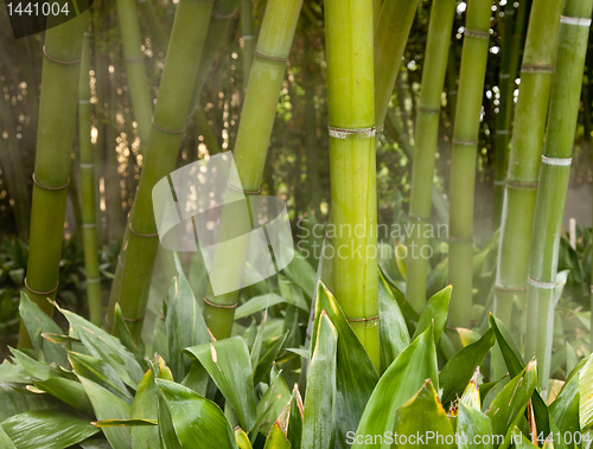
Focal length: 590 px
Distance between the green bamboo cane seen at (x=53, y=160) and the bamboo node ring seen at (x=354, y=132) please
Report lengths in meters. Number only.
0.91

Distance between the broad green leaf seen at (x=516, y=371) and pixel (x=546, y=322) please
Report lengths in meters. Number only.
0.16

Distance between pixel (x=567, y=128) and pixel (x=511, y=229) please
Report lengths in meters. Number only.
0.27

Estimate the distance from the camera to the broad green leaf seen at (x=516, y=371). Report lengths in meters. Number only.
1.22

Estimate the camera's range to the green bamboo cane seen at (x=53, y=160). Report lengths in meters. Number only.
1.56

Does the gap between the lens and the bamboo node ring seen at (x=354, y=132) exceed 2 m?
No

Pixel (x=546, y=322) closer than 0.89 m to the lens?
No

